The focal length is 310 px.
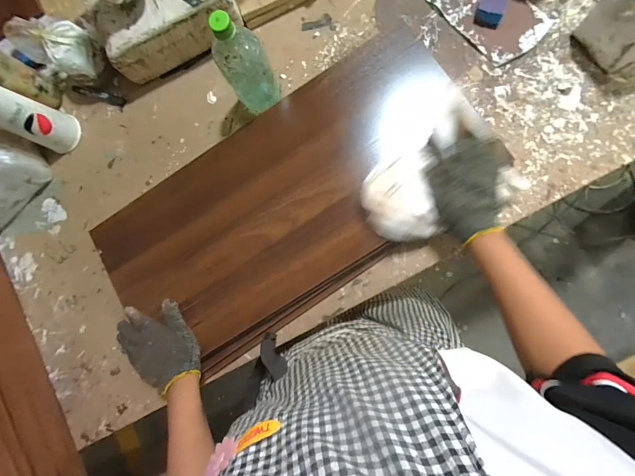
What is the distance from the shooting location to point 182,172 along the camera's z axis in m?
0.57

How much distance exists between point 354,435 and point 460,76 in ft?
2.01

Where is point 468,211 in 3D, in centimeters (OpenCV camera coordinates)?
(21.9, -3.9, 44.5)

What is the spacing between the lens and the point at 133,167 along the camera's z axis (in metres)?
0.63

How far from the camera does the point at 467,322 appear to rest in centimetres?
129.5

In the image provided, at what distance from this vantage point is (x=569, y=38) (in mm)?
547

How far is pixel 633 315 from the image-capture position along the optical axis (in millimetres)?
1231

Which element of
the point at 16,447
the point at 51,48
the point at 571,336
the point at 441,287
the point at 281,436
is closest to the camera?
the point at 281,436

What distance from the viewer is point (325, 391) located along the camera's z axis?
28.3cm

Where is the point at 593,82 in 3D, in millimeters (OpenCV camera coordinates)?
(482, -271, 533)

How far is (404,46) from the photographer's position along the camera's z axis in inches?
21.01

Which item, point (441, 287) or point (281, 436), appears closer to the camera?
point (281, 436)

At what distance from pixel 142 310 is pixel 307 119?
0.46 meters

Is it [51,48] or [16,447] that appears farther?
[51,48]

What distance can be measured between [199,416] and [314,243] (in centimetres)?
31.6

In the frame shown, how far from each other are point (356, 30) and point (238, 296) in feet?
1.83

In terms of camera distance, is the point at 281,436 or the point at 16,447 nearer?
the point at 281,436

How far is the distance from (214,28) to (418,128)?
1.115 ft

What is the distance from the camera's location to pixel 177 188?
563 mm

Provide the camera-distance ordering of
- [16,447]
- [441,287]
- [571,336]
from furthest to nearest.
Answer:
1. [441,287]
2. [16,447]
3. [571,336]

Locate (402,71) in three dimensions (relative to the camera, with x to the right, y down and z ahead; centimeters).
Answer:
(14.7, -28.8, 52.8)

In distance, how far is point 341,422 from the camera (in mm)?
240

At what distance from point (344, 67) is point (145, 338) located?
1.937 ft
